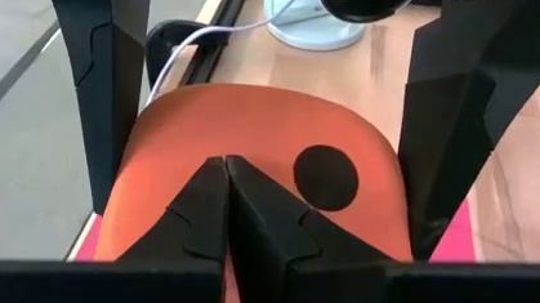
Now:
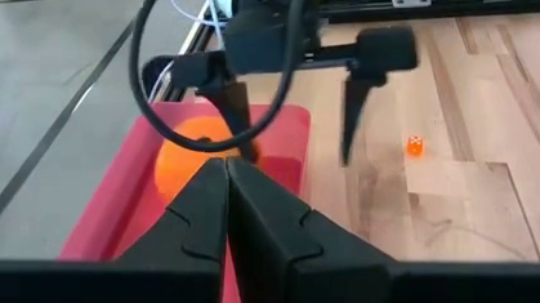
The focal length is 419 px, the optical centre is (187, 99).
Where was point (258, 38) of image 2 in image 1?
moved
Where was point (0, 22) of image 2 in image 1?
out of view
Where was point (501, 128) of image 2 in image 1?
out of view
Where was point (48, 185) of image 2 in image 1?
[7, 129]
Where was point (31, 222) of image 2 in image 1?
out of view
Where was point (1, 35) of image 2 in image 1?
out of view
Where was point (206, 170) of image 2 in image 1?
on the gripper
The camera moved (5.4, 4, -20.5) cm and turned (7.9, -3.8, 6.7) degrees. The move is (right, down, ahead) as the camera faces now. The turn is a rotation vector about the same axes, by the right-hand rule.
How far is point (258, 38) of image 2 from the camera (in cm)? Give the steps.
In image 1: it moved, so can't triangulate
Depth by eye ≈ 26.8 cm
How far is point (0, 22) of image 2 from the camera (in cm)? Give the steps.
In image 1: out of view, so can't triangulate
Depth by eye ≈ 340.9 cm
